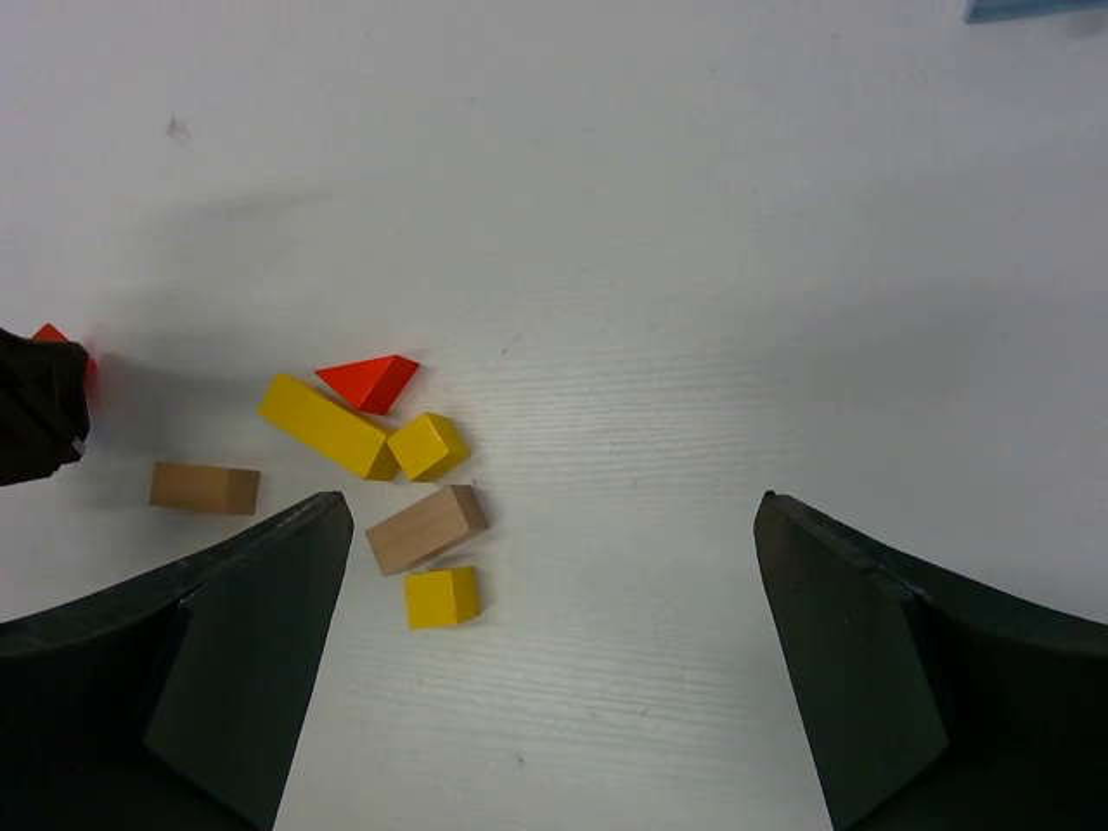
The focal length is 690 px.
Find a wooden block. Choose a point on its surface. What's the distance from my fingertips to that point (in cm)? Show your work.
Where the fingertips would meet: pixel (548, 508), depth ~ 14.9 cm
Wooden block: pixel (426, 528), depth ~ 31.6 cm
Ahead = object depth - fingertip depth = 31.6 - 14.9 = 16.7 cm
Right of the fingertips ~ -5.6 cm
Down from the fingertips ~ 3.3 cm
Total distance = sqrt(ahead**2 + right**2 + down**2) = sqrt(16.7**2 + (-5.6)**2 + 3.3**2) = 17.9 cm
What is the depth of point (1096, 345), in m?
0.270
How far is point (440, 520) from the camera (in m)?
0.315
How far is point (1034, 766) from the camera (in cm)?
6.2
